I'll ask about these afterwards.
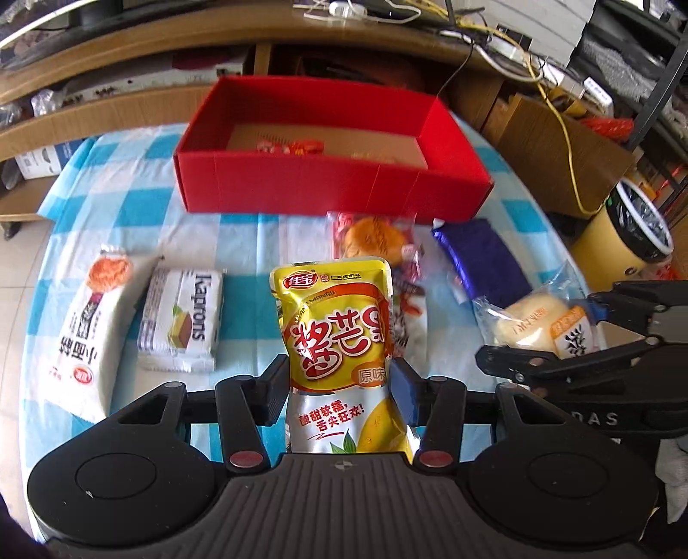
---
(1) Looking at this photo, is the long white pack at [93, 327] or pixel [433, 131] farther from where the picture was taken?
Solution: Pixel [433, 131] sits farther back.
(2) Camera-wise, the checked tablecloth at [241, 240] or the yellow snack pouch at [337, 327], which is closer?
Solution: Pretty sure it's the yellow snack pouch.
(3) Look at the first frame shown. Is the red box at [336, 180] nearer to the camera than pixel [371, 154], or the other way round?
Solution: The red box at [336, 180].
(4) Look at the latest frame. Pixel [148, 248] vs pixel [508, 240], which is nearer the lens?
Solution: Pixel [148, 248] is the nearer one.
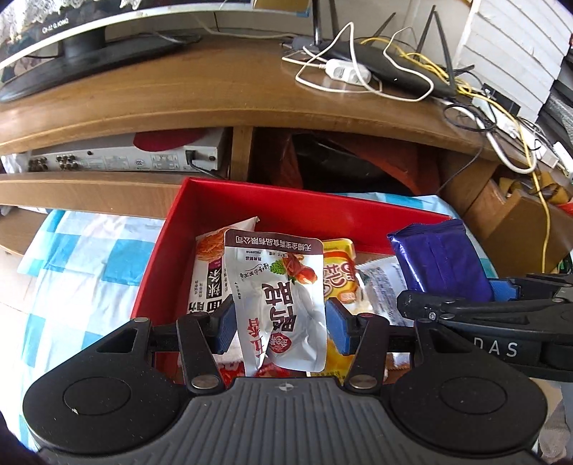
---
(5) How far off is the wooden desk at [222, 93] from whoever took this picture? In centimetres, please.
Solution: About 22.5 cm from the camera.
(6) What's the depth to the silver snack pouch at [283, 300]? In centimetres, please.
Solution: It's roughly 14.6 cm from the lens.
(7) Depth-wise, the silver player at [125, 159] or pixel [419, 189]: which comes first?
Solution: The silver player at [125, 159] is nearer.
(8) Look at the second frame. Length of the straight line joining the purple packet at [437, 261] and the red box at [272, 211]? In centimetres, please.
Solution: They're about 15.8 cm apart.
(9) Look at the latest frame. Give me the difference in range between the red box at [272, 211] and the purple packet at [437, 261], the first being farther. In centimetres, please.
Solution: Roughly 10.1 cm farther from the camera.
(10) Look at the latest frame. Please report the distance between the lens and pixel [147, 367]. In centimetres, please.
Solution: 6.0 cm or so.
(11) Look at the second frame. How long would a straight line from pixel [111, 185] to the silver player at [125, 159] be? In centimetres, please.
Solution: Roughly 4.4 cm.
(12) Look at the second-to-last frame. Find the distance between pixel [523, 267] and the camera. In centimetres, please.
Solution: Close to 31.4 cm.
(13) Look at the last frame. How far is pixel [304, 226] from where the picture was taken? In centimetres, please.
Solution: 27.5 cm or so.
